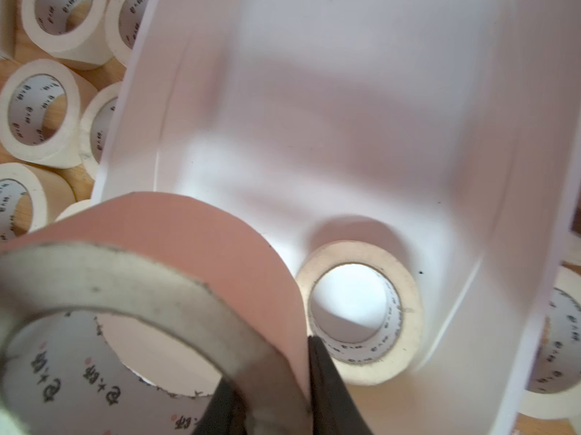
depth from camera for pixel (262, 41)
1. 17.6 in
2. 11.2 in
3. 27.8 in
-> 2. 11.2 in
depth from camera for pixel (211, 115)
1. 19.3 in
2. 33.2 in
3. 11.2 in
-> 3. 11.2 in
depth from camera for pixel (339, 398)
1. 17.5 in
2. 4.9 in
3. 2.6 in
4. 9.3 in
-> 3. 2.6 in
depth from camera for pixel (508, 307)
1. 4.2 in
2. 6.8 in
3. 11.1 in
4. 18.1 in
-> 2. 6.8 in
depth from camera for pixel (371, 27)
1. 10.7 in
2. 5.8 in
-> 1. 10.7 in
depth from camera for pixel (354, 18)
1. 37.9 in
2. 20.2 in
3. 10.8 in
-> 3. 10.8 in
